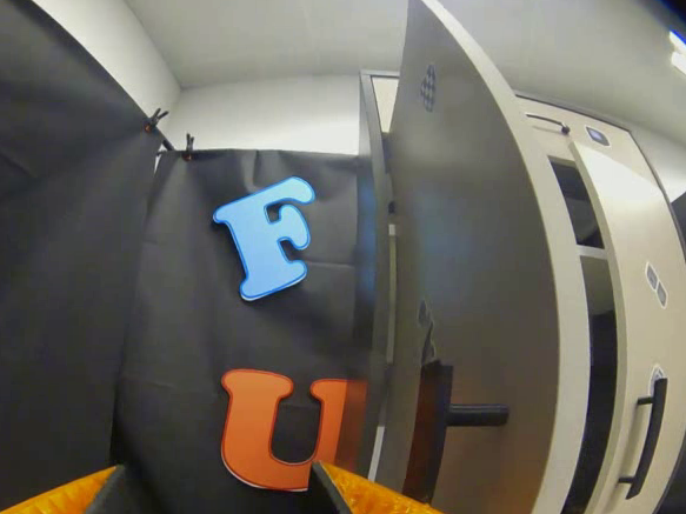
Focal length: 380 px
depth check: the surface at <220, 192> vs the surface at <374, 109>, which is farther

surface at <220, 192>

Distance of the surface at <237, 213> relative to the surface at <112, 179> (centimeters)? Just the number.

37.0

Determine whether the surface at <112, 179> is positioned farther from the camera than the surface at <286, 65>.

no

